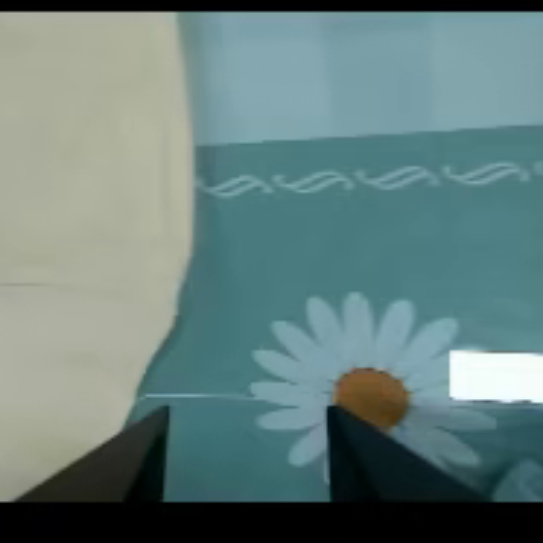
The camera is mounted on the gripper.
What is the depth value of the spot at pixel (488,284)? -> 13.0 in.
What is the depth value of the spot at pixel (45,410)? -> 15.6 in.
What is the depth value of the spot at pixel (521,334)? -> 13.3 in.
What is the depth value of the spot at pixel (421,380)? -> 14.0 in.
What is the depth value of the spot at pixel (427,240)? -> 12.7 in.
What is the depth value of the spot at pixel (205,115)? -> 12.1 in.
